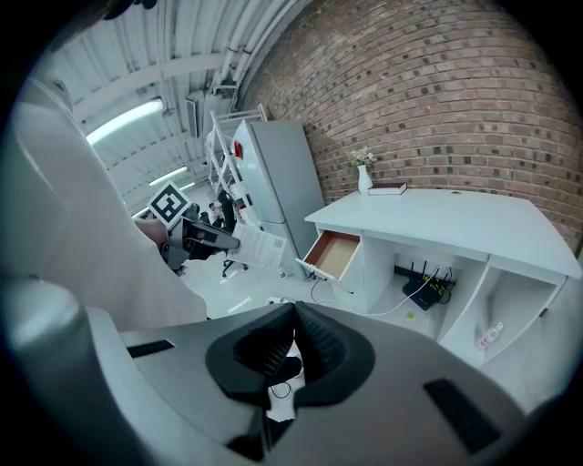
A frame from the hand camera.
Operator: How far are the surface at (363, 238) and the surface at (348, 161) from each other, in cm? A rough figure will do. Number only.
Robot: 80
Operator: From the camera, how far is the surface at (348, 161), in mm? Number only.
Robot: 1098
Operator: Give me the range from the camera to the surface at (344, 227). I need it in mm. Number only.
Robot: 700
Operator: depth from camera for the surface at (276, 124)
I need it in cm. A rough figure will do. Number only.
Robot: 104
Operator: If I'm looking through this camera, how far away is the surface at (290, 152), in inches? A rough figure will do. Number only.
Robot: 46
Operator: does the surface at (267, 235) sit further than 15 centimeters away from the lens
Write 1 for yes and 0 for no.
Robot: 1
